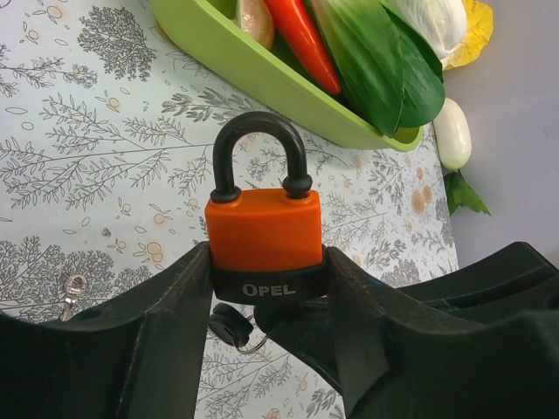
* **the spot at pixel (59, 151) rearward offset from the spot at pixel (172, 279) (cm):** 13.3
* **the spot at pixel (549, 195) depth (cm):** 54.3
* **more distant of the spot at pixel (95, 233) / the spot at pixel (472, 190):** spot at pixel (472, 190)
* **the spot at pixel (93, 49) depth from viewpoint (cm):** 26.0
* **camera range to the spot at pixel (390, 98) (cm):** 31.0
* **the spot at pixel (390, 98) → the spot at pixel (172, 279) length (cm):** 27.8
